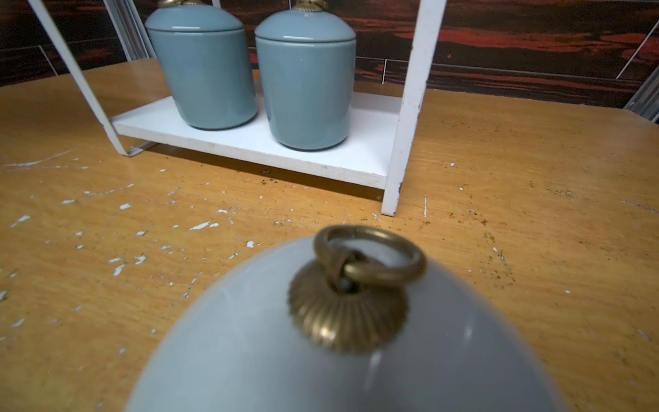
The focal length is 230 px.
3D distance between point <532, 211> and point <588, 57> (centimeters)	46.3
point <495, 339> depth from viewpoint (centimeters)	6.5
viewer distance to point <532, 145> (centimeters)	29.3
point <532, 211> z-depth (centimeters)	20.2
